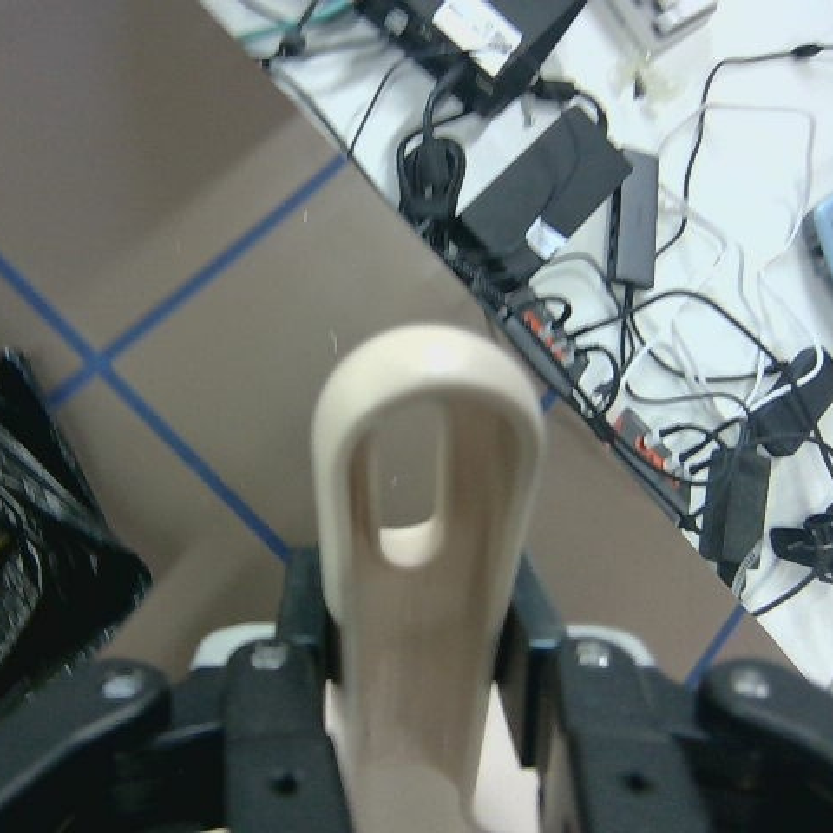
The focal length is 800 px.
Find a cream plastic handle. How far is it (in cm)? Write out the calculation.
Position in the image: (417, 594)
Opposite edges: (323, 578), (512, 578)
Span in the image = 512 - 323 = 189 px
True span: about 3.2 cm
Distance = focal length * true span / span in the image = 800 * 3.2 / 189 = 13.5 cm
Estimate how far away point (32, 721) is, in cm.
9.5
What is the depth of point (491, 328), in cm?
64.6
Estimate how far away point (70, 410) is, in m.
0.530
